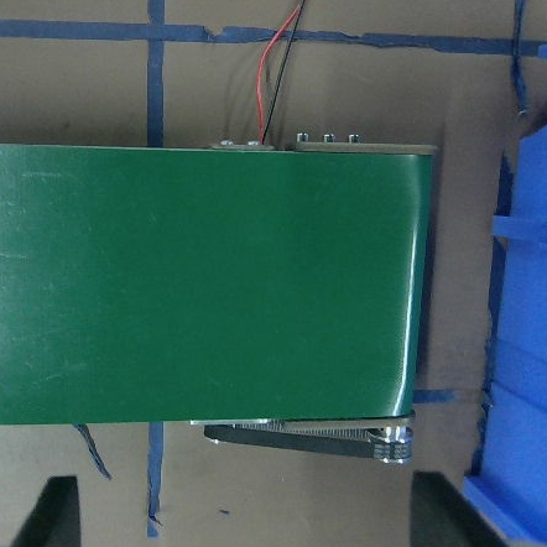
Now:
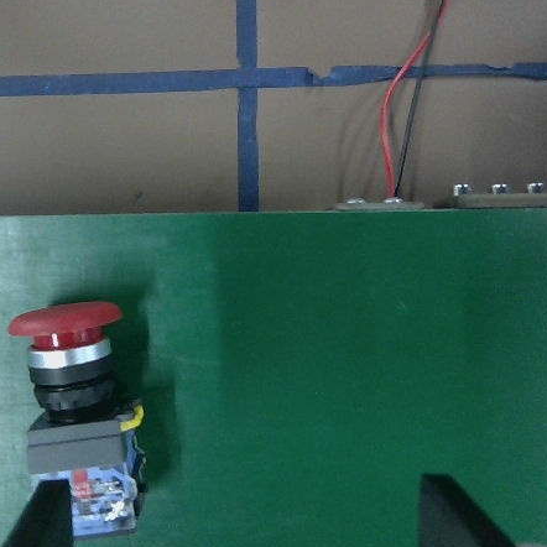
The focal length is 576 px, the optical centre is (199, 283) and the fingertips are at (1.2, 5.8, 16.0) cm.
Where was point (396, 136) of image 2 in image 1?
[270, 87]
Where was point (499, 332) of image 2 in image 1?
[306, 250]
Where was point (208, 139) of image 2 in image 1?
[123, 81]
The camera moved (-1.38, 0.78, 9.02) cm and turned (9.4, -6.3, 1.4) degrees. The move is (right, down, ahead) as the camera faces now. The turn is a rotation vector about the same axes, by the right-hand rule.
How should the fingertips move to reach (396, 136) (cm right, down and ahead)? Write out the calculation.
Match in image 1: (270, 87)
Lens distortion: small
With the camera's turn undone = (270, 87) rotated by (-9.4, 6.3, -1.4) degrees = (328, 183)
Shift in x = 328 − 396 = -68 px
Pixels from centre = 328 − 199 = 129 px
Depth = (focal length × move right − pixels from centre × move ahead) ÷ shift = (576 × (-1.38) − 129 × 9.02) ÷ (-68) = (-794.88 − 1163.58) ÷ (-68) = -1958.46 ÷ (-68) = 28.8 cm
Right of the camera = (x − centre x) × depth ÷ focal length = (396 − 199) × 28.8 ÷ 576 = 9.9 cm
Down from the camera = (y − centre y) × depth ÷ focal length = (136 − 283) × 28.8 ÷ 576 = -7.4 cm
Offset = (right, down, depth) − fingertips = (9.9, -7.4, 28.8) − (1.2, 5.8, 16.0) = (8.7, -13.2, 12.8) cm
Between the fingers? no
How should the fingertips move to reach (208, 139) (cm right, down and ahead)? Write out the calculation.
Match in image 1: (123, 81)
Lens distortion: small
With the camera's turn undone = (123, 81) rotated by (-9.4, 6.3, -1.4) degrees = (185, 185)
Shift in y = 185 − 139 = 46 px
Pixels from centre = 185 − 283 = -98 px
Depth = (focal length × move down − pixels from centre × move ahead) ÷ shift = (576 × 0.78 − (-98) × 9.02) ÷ 46 = (449.28 − (-883.96)) ÷ 46 = 1333.24 ÷ 46 = 29.0 cm
Right of the camera = (x − centre x) × depth ÷ focal length = (208 − 199) × 29.0 ÷ 576 = 0.5 cm
Down from the camera = (y − centre y) × depth ÷ focal length = (139 − 283) × 29.0 ÷ 576 = -7.2 cm
Offset = (right, down, depth) − fingertips = (0.5, -7.2, 29.0) − (1.2, 5.8, 16.0) = (-0.7, -13.0, 13.0) cm
Between the fingers? no
